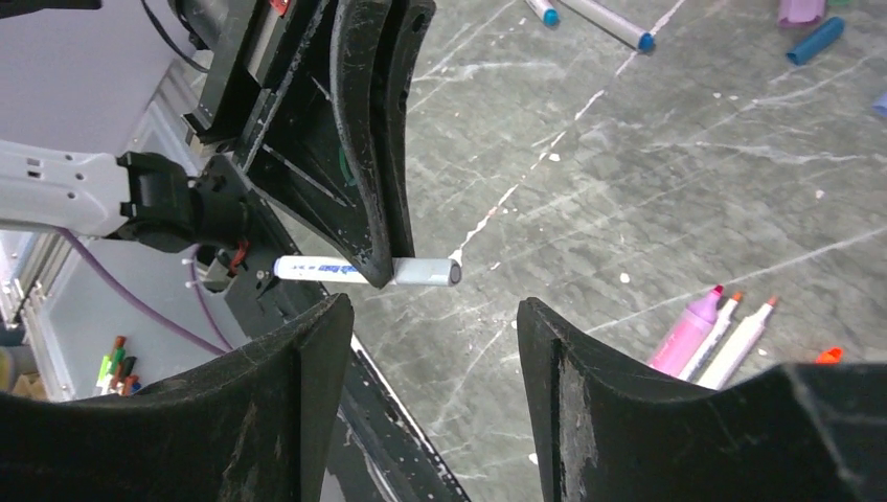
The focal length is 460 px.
> Please find the distance between the blue cap at <552, 23> and the gripper's fingertips. Answer in inches. Roughly is fine. Digits only.
13
